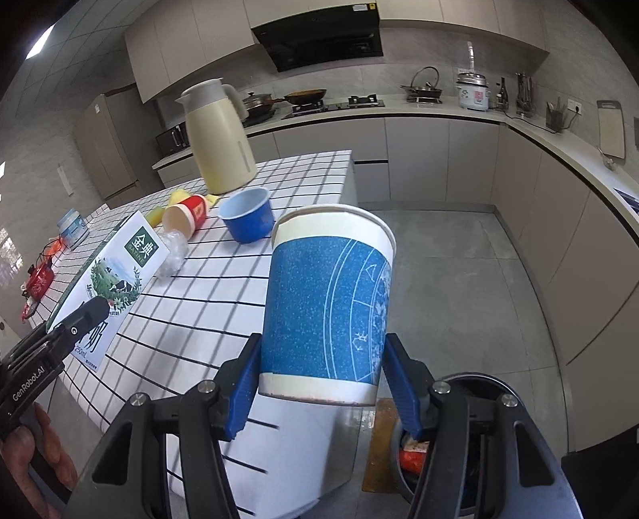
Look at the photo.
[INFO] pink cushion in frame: no
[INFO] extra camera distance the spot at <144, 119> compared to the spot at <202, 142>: 127.2 cm
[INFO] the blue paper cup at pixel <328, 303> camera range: 8.4 cm
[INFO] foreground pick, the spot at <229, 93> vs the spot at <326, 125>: the spot at <229, 93>
